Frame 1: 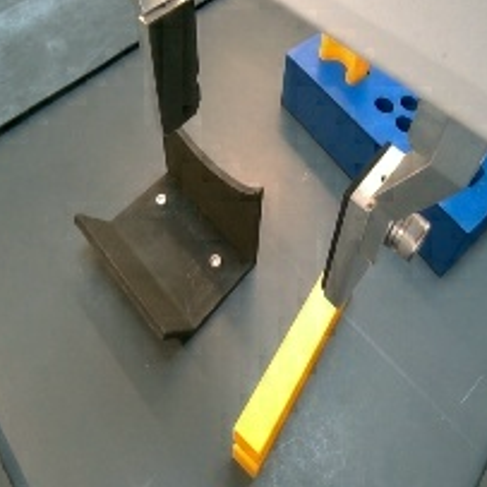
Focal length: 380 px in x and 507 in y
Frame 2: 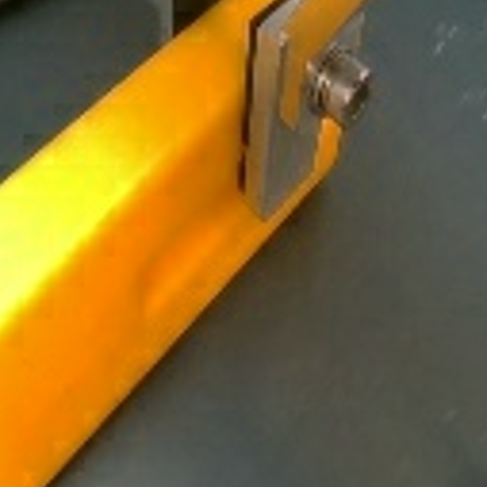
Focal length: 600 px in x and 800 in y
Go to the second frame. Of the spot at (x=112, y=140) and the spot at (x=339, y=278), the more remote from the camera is the spot at (x=339, y=278).
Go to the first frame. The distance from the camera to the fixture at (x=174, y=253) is 337 millimetres.
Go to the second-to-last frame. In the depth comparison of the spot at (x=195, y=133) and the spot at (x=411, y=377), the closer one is the spot at (x=411, y=377).
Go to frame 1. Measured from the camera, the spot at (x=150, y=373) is 292 millimetres away.
